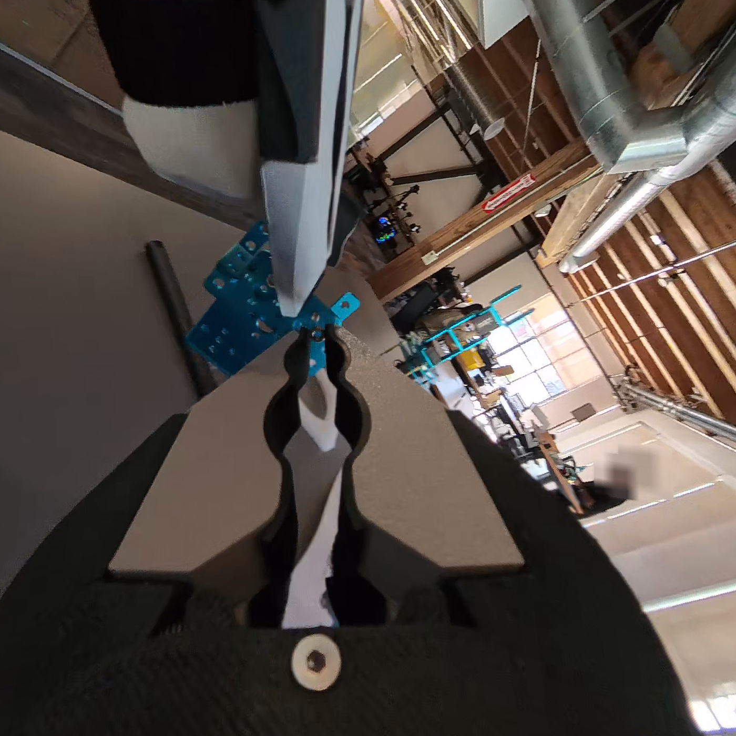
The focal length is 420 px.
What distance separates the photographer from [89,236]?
0.307 meters

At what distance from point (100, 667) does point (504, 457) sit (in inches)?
2.86

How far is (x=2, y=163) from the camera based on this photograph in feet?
0.877

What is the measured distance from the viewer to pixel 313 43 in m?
0.086

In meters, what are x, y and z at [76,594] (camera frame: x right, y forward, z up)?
(-0.042, 0.057, -0.033)

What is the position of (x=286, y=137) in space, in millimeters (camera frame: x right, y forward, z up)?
(-20, 102, 56)

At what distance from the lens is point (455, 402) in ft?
10.839

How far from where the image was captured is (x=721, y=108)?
238.9 centimetres

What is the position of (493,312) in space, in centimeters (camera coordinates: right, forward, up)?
(23.3, 83.8, 10.7)

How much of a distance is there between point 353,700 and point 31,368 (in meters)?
0.256

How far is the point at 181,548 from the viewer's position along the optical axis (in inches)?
2.53

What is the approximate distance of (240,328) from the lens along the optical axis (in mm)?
156

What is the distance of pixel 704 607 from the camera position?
4.454 m

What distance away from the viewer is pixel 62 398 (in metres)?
0.226
